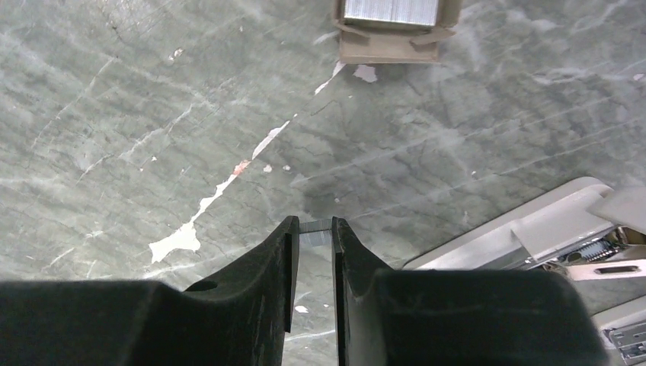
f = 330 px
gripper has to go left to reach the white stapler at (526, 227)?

no

